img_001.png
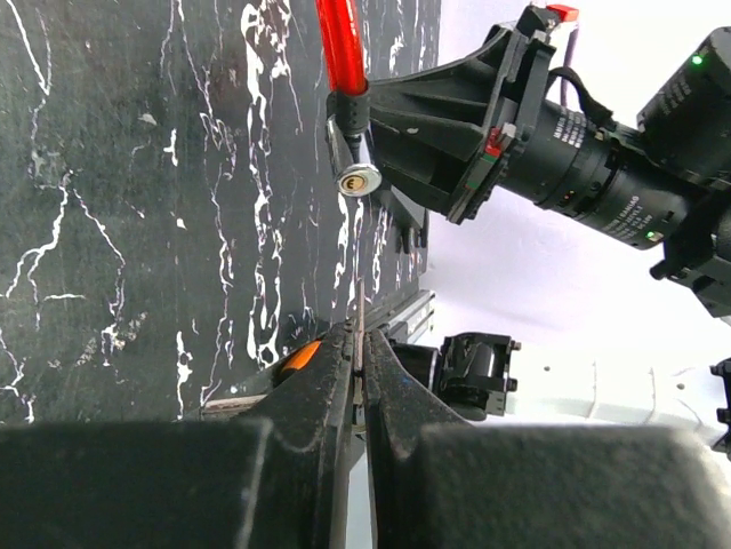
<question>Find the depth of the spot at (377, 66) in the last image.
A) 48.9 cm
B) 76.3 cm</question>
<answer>A</answer>
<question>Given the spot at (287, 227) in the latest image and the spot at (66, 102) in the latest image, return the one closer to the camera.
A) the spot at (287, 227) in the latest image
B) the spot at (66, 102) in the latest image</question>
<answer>B</answer>
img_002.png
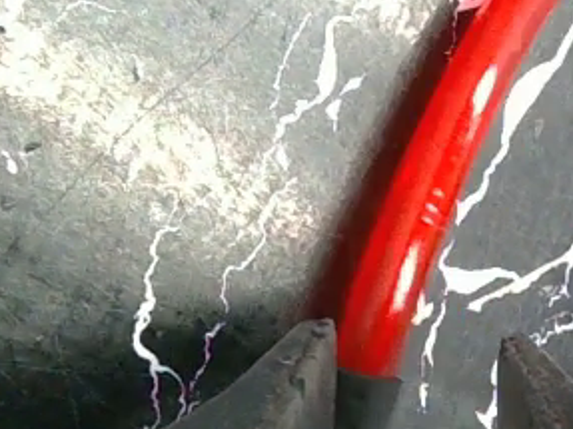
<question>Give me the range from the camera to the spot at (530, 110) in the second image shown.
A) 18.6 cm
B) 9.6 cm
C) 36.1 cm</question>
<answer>A</answer>
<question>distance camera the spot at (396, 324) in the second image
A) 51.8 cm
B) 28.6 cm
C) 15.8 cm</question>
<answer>C</answer>
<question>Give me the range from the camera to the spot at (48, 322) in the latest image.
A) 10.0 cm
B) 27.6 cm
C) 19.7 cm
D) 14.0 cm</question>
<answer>D</answer>
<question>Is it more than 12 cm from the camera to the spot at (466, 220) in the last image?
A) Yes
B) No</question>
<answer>A</answer>
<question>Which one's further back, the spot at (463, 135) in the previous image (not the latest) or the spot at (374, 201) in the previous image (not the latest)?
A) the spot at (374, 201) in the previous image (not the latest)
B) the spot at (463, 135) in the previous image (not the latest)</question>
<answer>A</answer>
